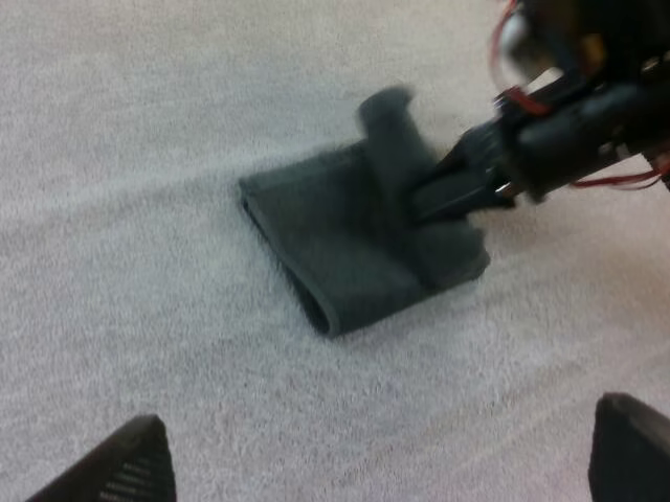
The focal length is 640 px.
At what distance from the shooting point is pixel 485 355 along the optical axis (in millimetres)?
404

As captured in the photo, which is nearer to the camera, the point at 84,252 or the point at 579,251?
the point at 84,252

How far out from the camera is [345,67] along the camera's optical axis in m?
0.44

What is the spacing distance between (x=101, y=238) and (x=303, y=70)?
18.0 centimetres

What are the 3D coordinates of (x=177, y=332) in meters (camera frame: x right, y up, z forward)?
(-0.088, -0.036, 0.328)

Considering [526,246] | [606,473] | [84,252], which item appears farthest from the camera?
[526,246]

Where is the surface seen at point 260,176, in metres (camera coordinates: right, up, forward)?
(-0.053, 0.052, 0.381)

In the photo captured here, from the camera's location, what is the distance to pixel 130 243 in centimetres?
33.5

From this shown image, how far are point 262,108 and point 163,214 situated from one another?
0.10m

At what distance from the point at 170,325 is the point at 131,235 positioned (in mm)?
53

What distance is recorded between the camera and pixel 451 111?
0.47 meters

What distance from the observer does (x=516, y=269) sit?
44.0cm

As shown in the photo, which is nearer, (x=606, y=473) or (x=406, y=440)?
(x=606, y=473)

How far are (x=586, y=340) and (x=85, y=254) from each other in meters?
0.33

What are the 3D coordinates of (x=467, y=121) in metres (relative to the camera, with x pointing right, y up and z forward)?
(0.089, 0.105, 0.478)

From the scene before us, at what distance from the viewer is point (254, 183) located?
1.237 ft

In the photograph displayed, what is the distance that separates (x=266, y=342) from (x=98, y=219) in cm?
10.8

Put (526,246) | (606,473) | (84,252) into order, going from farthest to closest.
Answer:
(526,246) > (84,252) > (606,473)

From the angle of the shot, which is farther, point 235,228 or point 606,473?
point 235,228

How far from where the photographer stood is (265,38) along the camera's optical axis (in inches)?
16.68

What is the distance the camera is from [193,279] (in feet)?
1.12

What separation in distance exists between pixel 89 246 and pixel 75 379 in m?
0.07

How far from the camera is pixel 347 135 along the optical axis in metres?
0.42
